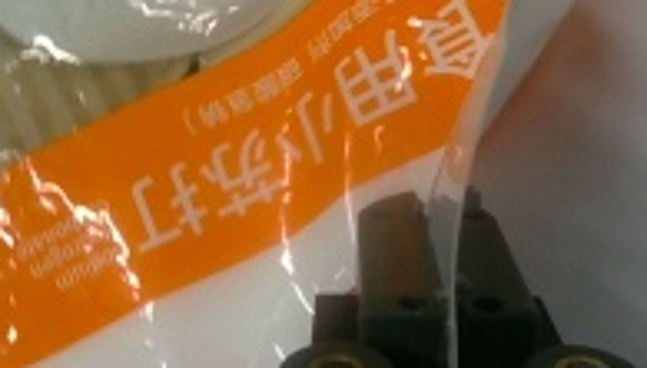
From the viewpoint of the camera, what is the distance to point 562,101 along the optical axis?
0.128m

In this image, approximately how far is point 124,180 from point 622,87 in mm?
94

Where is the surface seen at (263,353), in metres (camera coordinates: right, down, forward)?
(-0.009, 0.026, 0.109)

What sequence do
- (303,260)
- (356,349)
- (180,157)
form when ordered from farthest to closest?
(180,157) → (303,260) → (356,349)

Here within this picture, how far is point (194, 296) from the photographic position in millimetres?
128

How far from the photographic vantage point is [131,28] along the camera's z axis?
15.2cm

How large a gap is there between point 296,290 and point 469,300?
37 millimetres

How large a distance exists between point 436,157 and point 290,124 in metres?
0.038

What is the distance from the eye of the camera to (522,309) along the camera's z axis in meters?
0.078

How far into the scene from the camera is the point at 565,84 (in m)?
0.129

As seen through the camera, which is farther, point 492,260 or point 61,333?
point 61,333

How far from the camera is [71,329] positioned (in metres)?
0.140

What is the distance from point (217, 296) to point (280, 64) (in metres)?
0.047

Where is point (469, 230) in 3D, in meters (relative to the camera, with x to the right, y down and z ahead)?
(0.020, 0.006, 0.097)

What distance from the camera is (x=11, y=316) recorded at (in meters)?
0.143

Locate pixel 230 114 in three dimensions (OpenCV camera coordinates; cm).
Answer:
(-1.8, -1.3, 13.9)

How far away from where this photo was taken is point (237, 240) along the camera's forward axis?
12.3cm

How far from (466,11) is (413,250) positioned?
0.134ft

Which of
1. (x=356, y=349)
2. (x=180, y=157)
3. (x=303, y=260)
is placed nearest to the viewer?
(x=356, y=349)

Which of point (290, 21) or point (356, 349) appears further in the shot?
point (290, 21)

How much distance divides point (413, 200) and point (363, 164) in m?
0.011

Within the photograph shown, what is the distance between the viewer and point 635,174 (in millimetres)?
118

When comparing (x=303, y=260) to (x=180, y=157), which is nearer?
(x=303, y=260)
